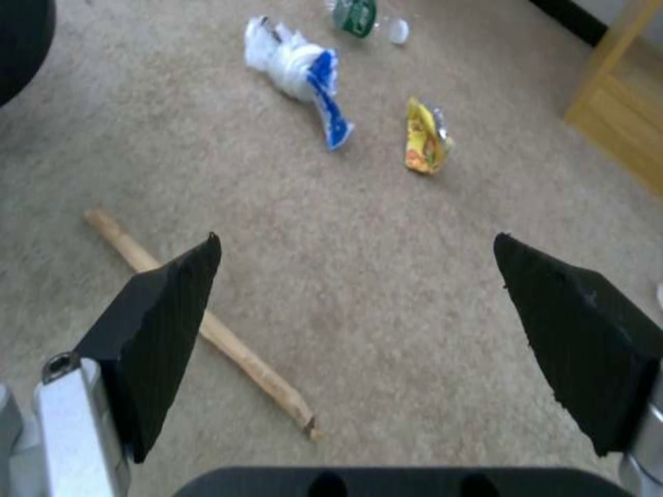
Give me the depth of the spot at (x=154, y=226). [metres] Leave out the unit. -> 0.320
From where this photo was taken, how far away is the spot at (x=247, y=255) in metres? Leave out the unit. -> 0.333
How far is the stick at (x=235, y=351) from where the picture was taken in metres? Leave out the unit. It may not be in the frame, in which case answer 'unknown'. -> 0.279
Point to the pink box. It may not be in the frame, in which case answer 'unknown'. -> unknown
